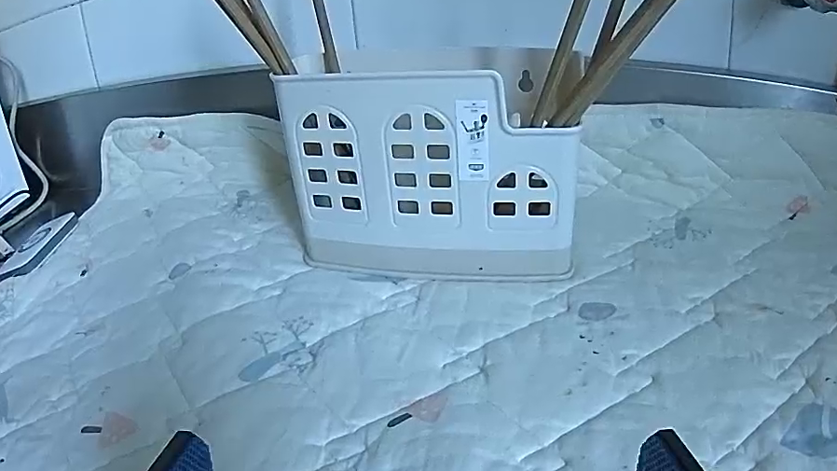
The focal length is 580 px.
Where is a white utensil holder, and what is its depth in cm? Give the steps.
Pixel: (399, 183)
Opposite edges: (290, 163), (577, 163)
Size in pixels = 577 - 290 = 287 px
Real size ≈ 18.7 cm
Distance = focal length × real size / size in pixels = 580 × 18.7 / 287 = 37.8 cm
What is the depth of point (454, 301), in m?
0.368
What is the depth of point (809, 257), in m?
0.375
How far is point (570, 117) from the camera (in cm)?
32.2
